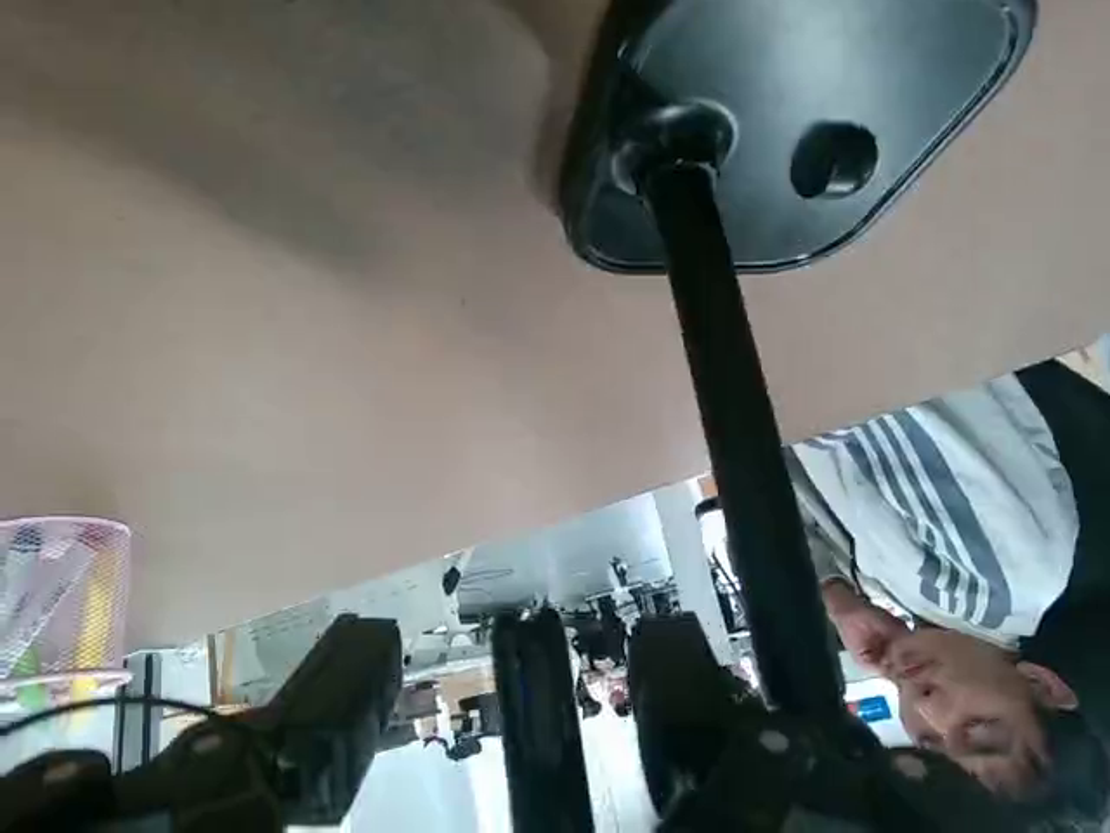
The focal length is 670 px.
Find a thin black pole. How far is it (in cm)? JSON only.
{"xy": [800, 672], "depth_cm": 14.9}
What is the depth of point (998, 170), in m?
0.272
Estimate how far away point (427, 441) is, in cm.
41.4
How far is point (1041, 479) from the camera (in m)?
0.703
